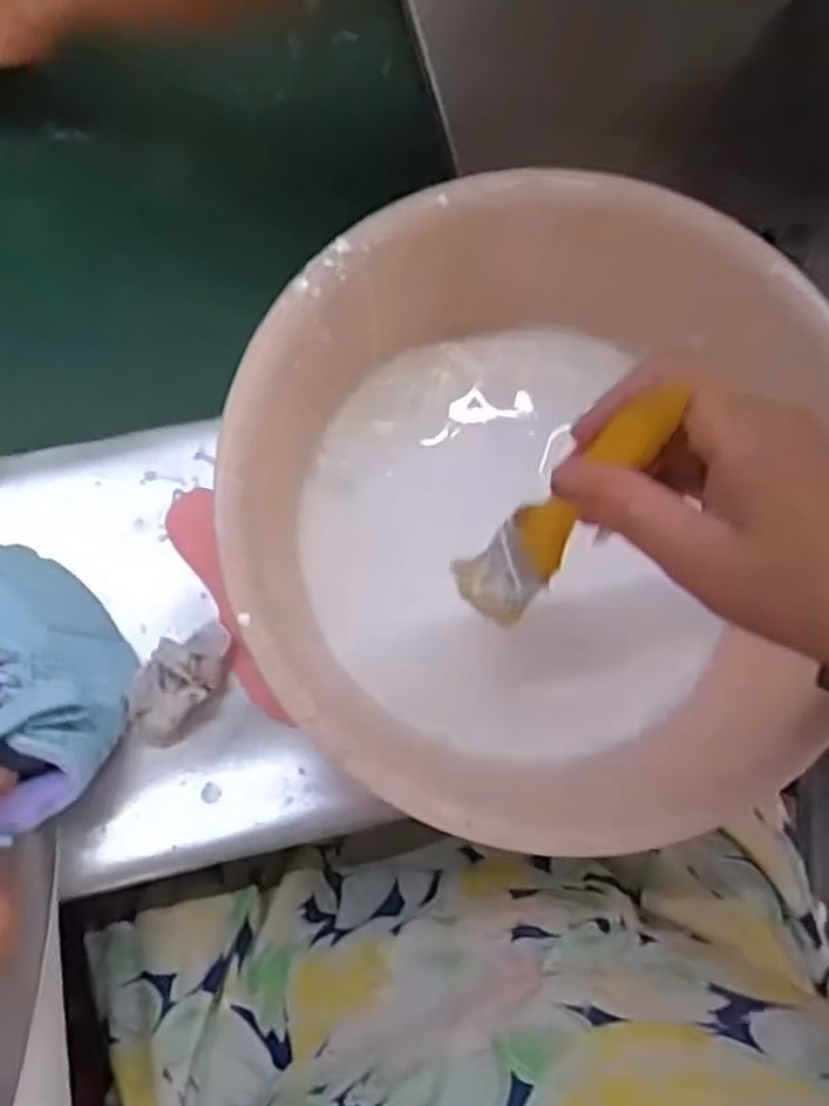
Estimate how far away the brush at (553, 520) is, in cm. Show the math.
Opposite edges: (466, 601), (688, 393)
Actual span across the view ≈ 12.6 cm
Apparent span = √((688 - 466)² + (601 - 393)²) = 304 px
Focal length ≈ 840 px
Depth = focal length × actual span / apparent span = 840 × 12.6 / 304 = 34.8 cm
